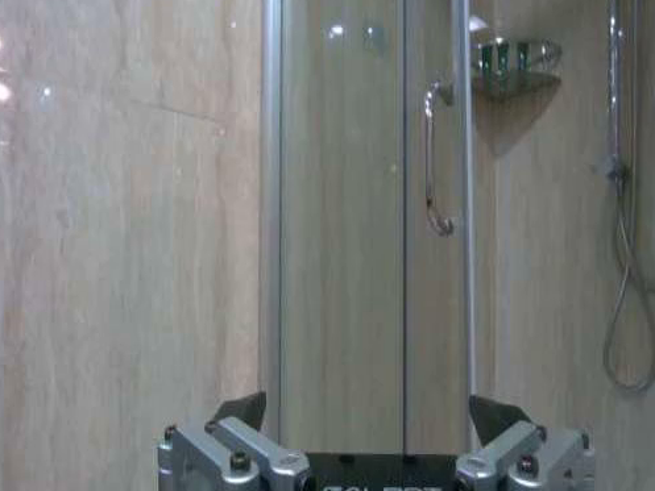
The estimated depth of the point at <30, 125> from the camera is 66.4 centimeters.
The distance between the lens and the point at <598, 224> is 111.4 centimeters.
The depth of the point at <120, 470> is 70.9 centimeters.
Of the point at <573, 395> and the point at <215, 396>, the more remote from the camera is the point at <573, 395>.
